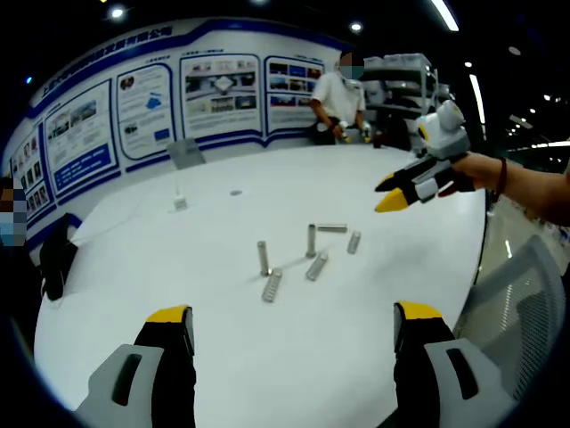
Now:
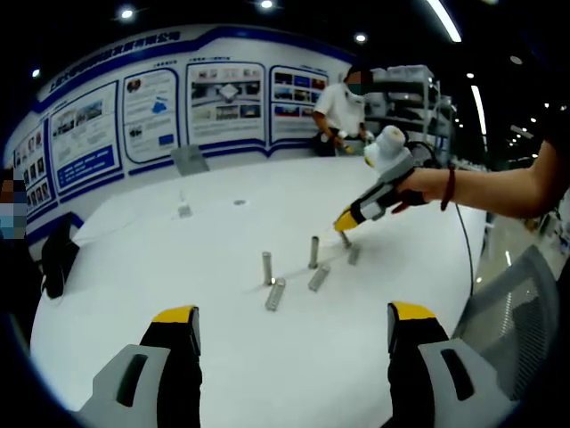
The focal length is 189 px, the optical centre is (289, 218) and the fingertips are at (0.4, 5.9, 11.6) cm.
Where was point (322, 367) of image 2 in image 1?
[322, 362]
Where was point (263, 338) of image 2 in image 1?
[259, 331]
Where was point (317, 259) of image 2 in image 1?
[315, 248]
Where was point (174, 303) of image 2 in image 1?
[168, 302]
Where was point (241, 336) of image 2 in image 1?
[237, 330]
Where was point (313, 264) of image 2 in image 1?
[310, 253]
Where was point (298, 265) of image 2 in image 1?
[295, 254]
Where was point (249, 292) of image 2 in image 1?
[245, 284]
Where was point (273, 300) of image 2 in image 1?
[270, 292]
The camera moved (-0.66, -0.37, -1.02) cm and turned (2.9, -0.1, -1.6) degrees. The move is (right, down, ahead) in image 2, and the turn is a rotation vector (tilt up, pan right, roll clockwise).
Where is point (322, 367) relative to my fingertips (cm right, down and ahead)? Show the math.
In image 1: (322, 362)
Lens distortion: too large to triangulate
Estimated depth: about 15.8 cm
Right of the camera: about 3.7 cm
Down from the camera: about 16.5 cm
From the fingertips = (right, down, depth) - fingertips = (3.7, 16.5, 15.8) - (0.4, 5.9, 11.6) = (3.3, 10.6, 4.2) cm
Would closing now pinch that exact spot? no
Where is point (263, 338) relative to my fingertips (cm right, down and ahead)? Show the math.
In image 1: (259, 331)
Lens distortion: too large to triangulate
Estimated depth: about 19.5 cm
Right of the camera: about -3.2 cm
Down from the camera: about 14.6 cm
From the fingertips = (right, down, depth) - fingertips = (-3.2, 14.6, 19.5) - (0.4, 5.9, 11.6) = (-3.6, 8.7, 7.9) cm
Would closing now pinch that exact spot? no
